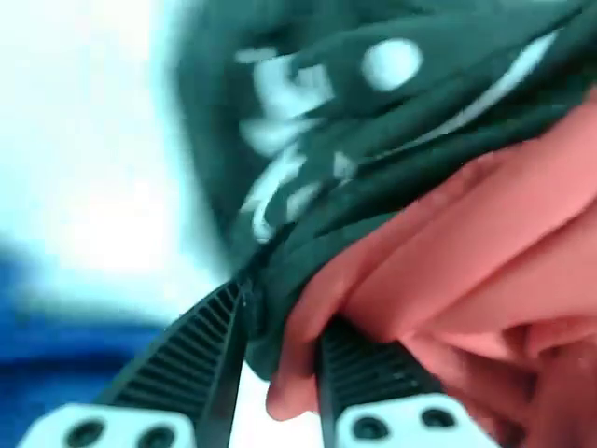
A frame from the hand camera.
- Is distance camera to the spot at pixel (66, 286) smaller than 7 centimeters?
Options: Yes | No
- No
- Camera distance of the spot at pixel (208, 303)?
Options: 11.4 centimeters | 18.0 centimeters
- 11.4 centimeters
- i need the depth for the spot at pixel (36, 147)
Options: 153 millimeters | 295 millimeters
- 153 millimeters
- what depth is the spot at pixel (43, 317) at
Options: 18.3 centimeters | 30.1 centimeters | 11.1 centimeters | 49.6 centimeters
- 18.3 centimeters
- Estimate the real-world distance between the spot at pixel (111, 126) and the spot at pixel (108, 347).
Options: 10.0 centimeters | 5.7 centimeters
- 10.0 centimeters
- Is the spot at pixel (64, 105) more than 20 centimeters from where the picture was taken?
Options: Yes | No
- No
